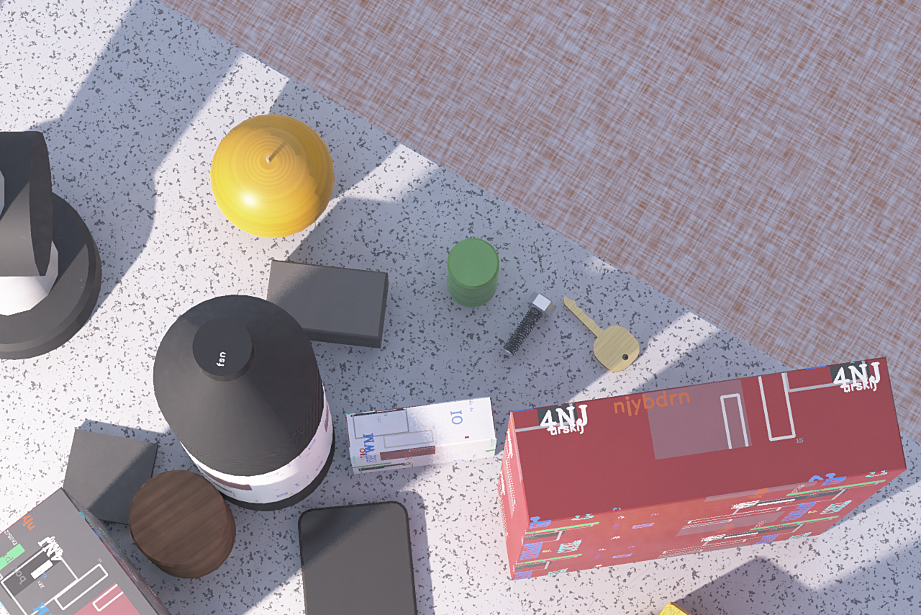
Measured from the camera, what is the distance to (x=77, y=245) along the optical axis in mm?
1511

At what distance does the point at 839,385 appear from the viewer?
1.24 m

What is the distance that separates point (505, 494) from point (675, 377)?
17.0 centimetres

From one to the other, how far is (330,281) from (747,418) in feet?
1.19

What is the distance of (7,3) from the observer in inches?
62.21

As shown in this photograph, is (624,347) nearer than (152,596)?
No

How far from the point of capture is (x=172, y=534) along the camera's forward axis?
1.44 metres

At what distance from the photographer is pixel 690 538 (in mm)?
1411

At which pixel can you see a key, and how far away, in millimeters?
(608, 341), 1533 millimeters

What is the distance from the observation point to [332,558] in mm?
1498

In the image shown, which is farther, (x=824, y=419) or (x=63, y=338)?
(x=63, y=338)

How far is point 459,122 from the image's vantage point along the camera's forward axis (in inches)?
93.76

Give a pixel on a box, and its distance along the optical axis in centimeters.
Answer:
[421,435], 145.0 centimeters

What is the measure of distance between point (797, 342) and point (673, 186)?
0.20 m

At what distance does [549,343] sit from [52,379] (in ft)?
1.03

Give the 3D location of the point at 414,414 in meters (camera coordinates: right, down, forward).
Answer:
(-0.028, 0.064, 1.453)

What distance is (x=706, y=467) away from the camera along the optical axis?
1228 mm

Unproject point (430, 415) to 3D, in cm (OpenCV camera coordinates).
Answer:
(-1.8, 6.5, 145.3)

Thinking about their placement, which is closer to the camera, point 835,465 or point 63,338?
point 835,465
